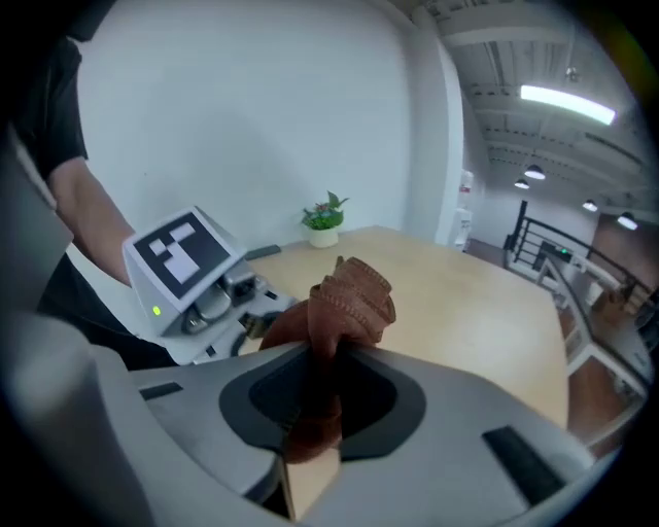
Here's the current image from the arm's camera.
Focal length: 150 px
What's the depth to the brown cloth at pixel (350, 299) (m)? Number only.
0.100
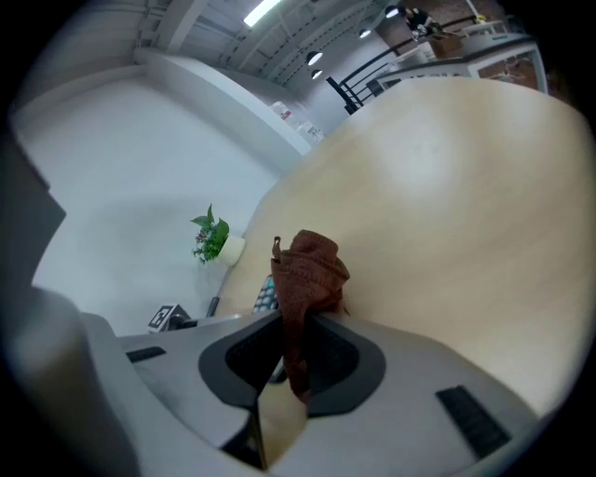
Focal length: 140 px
What's the depth to the spot at pixel (363, 139) (m)? Number only.
0.279
